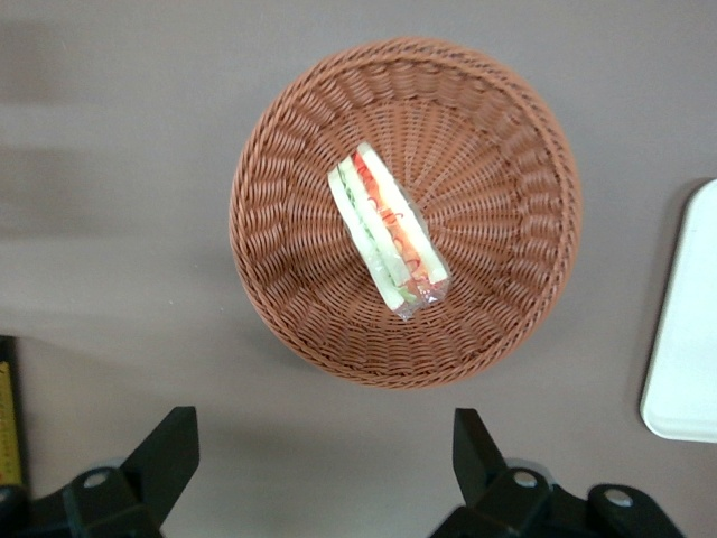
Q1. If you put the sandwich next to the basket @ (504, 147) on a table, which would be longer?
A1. The basket.

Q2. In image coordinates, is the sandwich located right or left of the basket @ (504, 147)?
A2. Left.

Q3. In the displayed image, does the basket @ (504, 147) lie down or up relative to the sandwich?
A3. Up.

